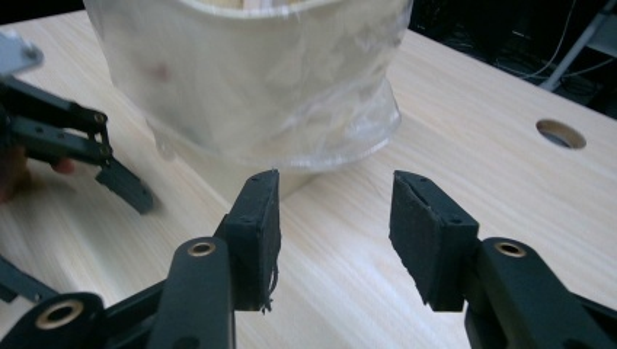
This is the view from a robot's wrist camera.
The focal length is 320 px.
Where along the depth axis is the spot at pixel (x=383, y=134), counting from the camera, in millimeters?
209 mm.
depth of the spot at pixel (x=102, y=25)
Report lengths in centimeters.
18.0 cm.
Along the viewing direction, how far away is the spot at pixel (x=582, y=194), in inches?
11.0 in.
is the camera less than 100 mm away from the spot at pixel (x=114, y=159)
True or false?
False.
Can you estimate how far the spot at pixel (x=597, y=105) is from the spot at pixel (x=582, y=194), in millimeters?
1830 mm.
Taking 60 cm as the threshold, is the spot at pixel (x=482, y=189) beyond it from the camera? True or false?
False.
